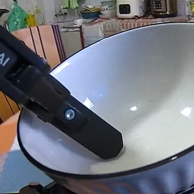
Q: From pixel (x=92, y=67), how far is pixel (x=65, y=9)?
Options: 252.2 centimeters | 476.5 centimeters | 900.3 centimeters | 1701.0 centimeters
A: 252.2 centimeters
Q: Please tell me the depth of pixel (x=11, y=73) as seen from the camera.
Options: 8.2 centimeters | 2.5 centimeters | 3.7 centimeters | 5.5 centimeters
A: 8.2 centimeters
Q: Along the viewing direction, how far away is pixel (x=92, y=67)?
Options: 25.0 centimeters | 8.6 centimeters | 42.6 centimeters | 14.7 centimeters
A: 14.7 centimeters
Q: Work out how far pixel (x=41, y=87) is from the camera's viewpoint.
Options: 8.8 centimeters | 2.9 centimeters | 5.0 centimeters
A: 8.8 centimeters
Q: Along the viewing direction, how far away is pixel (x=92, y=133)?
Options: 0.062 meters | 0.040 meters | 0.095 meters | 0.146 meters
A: 0.095 meters
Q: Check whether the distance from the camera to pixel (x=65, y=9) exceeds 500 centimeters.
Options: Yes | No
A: No
